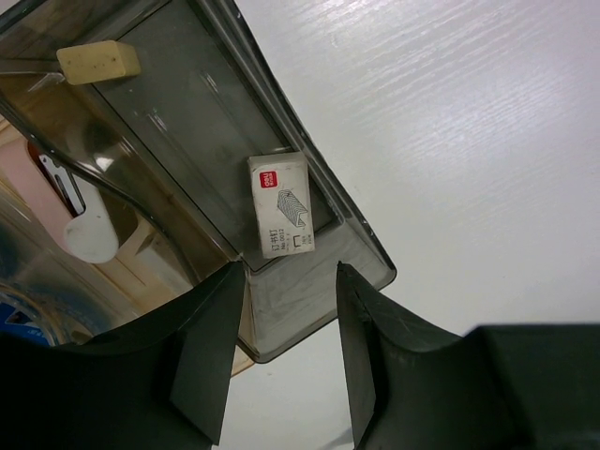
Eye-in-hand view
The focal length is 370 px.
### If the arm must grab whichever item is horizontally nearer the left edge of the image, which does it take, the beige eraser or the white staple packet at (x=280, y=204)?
the beige eraser

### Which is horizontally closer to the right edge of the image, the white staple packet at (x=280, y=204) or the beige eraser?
the white staple packet

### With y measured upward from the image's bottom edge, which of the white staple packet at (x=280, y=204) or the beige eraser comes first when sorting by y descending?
the beige eraser

